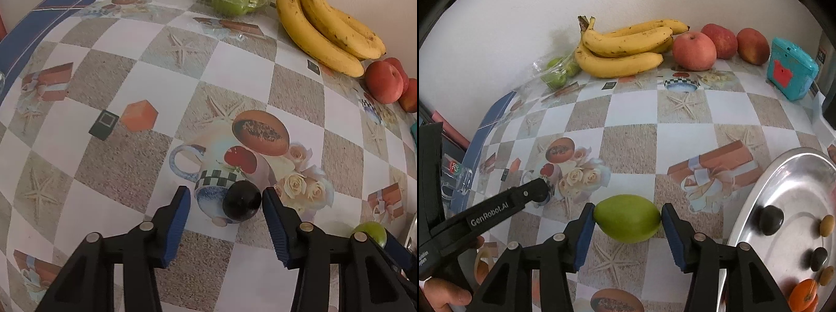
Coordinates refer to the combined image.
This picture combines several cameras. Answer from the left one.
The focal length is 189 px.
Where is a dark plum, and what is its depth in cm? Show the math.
Location: (241, 202)
Endpoints: (225, 193), (258, 209)
Size in the image = sqrt((258 - 225)^2 + (209 - 193)^2) = 37 px
Physical size ≈ 2.3 cm
Distance from the camera = focal length * physical size / size in the image = 189 * 2.3 / 37 = 11.7 cm
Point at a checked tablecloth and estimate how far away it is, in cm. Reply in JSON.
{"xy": [246, 69], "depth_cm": 18.1}
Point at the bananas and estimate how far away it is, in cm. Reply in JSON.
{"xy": [328, 23], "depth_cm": 18.3}
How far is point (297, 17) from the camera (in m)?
0.195
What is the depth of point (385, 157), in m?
0.189
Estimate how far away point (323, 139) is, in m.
0.171
